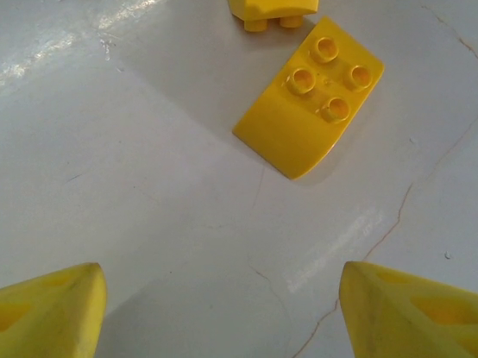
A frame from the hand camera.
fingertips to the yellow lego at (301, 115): right by 28 mm / up by 32 mm / forward by 45 mm
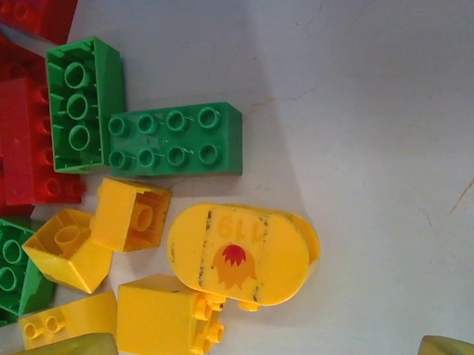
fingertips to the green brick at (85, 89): left by 93 mm / up by 50 mm / forward by 126 mm
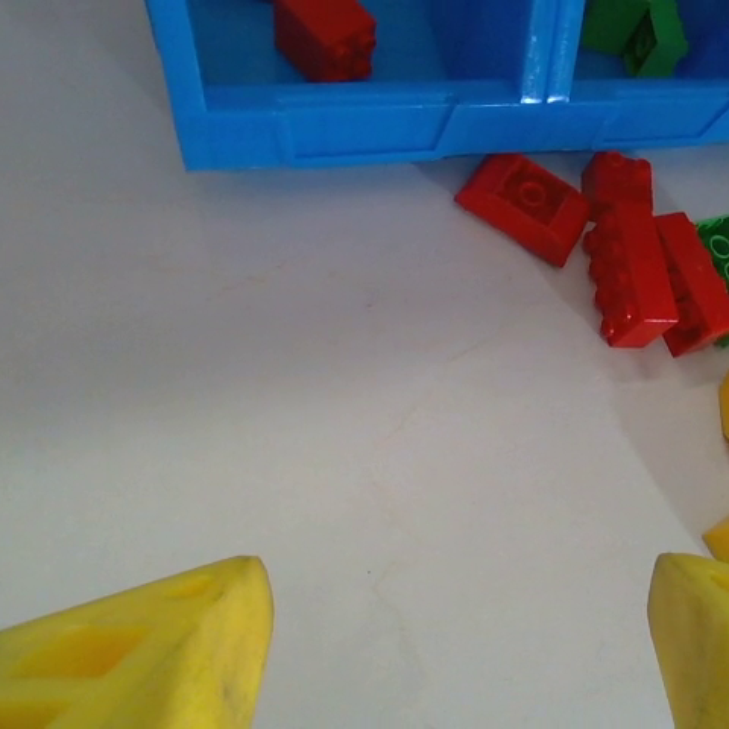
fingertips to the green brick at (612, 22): right by 90 mm / up by 102 mm / forward by 327 mm
